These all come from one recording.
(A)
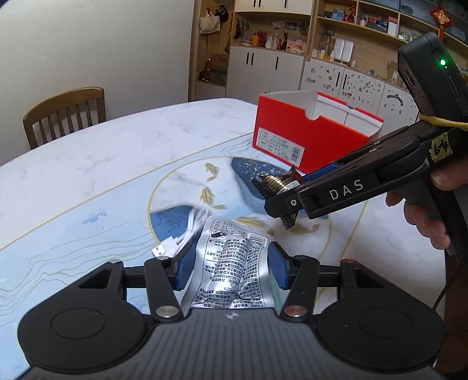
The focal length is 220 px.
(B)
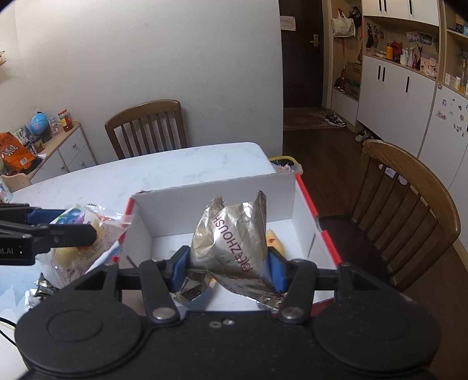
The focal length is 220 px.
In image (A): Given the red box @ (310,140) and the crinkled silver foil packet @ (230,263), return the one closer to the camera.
crinkled silver foil packet
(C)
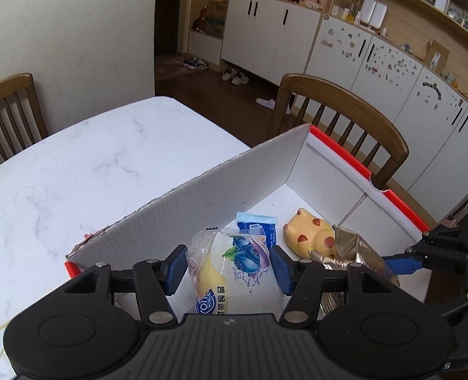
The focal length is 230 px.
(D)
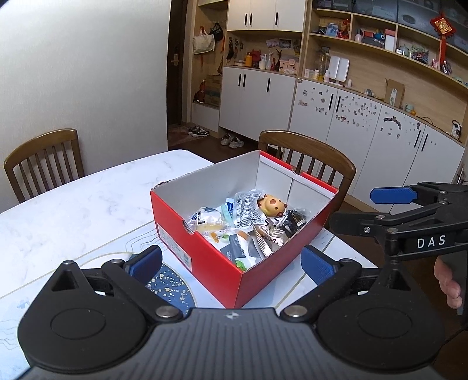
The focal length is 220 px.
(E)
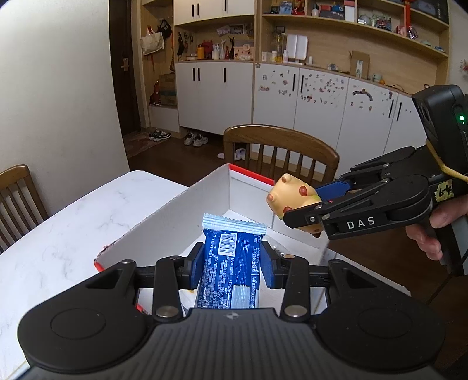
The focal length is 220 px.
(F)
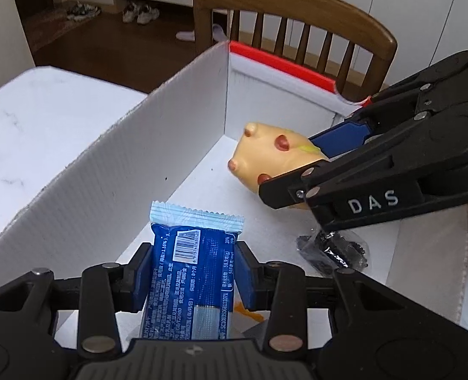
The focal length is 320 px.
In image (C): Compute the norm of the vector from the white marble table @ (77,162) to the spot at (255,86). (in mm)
2277
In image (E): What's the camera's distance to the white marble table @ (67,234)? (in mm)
379
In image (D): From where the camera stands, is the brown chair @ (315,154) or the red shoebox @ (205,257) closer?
red shoebox
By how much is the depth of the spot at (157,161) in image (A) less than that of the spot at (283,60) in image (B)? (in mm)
1970
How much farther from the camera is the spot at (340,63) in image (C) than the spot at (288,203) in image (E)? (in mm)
1193
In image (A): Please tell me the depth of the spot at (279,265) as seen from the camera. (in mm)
117
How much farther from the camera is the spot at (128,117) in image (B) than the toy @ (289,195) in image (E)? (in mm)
857
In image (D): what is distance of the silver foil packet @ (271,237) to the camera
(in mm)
372
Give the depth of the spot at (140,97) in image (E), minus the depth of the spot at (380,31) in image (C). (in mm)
1450
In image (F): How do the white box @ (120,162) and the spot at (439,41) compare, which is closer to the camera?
white box @ (120,162)
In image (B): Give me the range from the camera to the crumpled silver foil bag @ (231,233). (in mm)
125
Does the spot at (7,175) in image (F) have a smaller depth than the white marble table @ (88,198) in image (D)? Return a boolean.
true
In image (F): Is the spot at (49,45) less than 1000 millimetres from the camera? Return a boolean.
false
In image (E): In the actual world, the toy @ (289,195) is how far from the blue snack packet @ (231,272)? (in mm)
110
